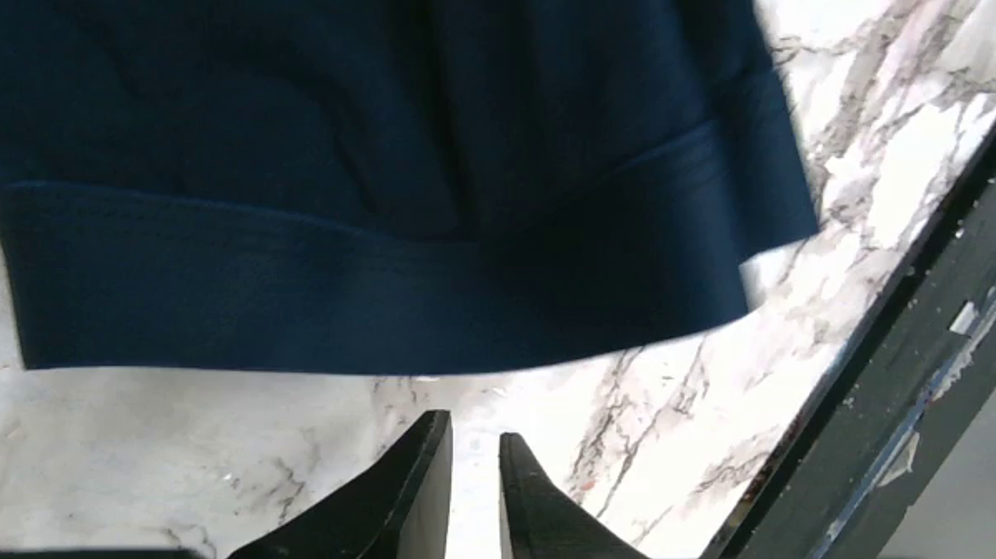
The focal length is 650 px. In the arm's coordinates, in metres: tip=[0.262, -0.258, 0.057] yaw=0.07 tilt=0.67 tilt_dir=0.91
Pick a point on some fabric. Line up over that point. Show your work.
Fabric: at (353, 167)
Where the gripper would land: (402, 384)
Error right in the picture ≈ -0.015 m
Error up in the picture ≈ 0.061 m
Picture right, in the arm's axes = (cos(yaw), sin(yaw)) = (cos(0.07), sin(0.07)) = (0.998, 0.070)
Picture up, in the arm's axes = (-sin(yaw), cos(yaw)) = (-0.070, 0.998)
Move = error right × picture right + error up × picture up = -0.015 × (0.998, 0.070) + 0.061 × (-0.070, 0.998) = (-0.019, 0.060) m
New position = tip + move = (0.262, -0.258) + (-0.019, 0.060) = (0.243, -0.198) m
Length of the move = √((-0.019)² + 0.060²) = 0.063 m
Already lined up (within 0.02 m)? 0.063 ≥ 0.02, so no
